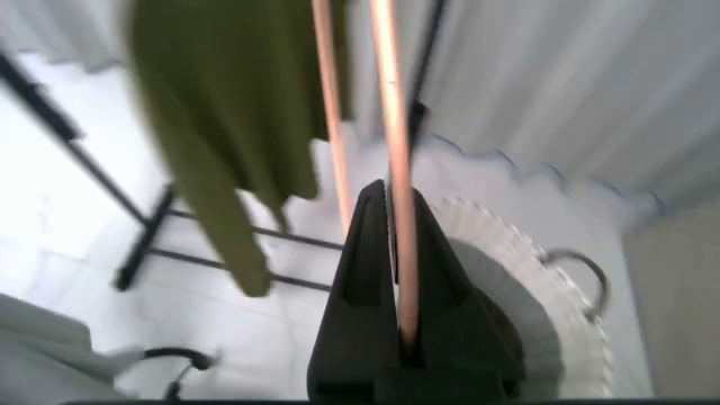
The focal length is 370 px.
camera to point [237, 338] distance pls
about 1061 millimeters

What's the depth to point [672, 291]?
about 1113 millimeters

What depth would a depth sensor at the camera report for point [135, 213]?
about 1096 millimeters

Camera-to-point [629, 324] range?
about 1167 millimeters

